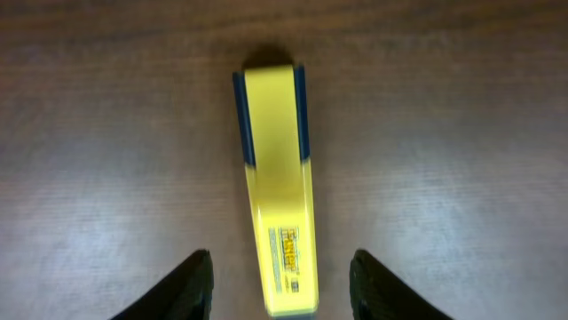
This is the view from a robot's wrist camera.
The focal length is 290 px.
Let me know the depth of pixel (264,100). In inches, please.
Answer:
roughly 3.6 inches
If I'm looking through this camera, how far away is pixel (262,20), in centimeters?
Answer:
roughly 9.7 centimeters
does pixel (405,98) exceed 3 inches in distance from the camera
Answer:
yes
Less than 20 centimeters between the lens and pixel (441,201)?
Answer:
yes
